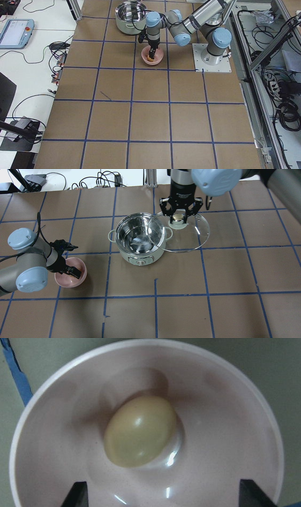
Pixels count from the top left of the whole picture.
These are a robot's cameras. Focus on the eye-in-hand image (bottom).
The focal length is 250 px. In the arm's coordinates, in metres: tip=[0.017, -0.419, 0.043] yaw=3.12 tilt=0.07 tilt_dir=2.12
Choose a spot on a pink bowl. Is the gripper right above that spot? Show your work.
Pink bowl: pixel (49, 408)
Spot straight below the gripper: (156, 460)
Offset right in the image ≈ -0.065 m
Offset up in the image ≈ 0.055 m
Image right, in the arm's axes = (cos(yaw), sin(yaw)) = (cos(3.12), sin(3.12)) = (-1.000, 0.022)
Image up, in the arm's axes = (-sin(yaw), cos(yaw)) = (-0.022, -1.000)
Move = offset right × image right + offset up × image up = -0.065 × (-1.000, 0.022) + 0.055 × (-0.022, -1.000) = (0.064, -0.056) m
New position = tip + move = (0.017, -0.419) + (0.064, -0.056) = (0.081, -0.475) m
Length of the move = √(0.064² + (-0.056)²) = 0.085 m
Lined up (within 0.02 m)? 0.085 ≥ 0.02, so no
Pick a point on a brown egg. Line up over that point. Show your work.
Brown egg: pixel (140, 431)
Spot straight below the gripper: (156, 460)
Offset right in the image ≈ -0.013 m
Offset up in the image ≈ 0.035 m
Image right, in the arm's axes = (cos(yaw), sin(yaw)) = (cos(3.12), sin(3.12)) = (-1.000, 0.022)
Image up, in the arm's axes = (-sin(yaw), cos(yaw)) = (-0.022, -1.000)
Move = offset right × image right + offset up × image up = -0.013 × (-1.000, 0.022) + 0.035 × (-0.022, -1.000) = (0.012, -0.035) m
New position = tip + move = (0.017, -0.419) + (0.012, -0.035) = (0.029, -0.454) m
Length of the move = √(0.012² + (-0.035)²) = 0.037 m
Lined up before the move (within 0.02 m)? 0.037 ≥ 0.02, so no
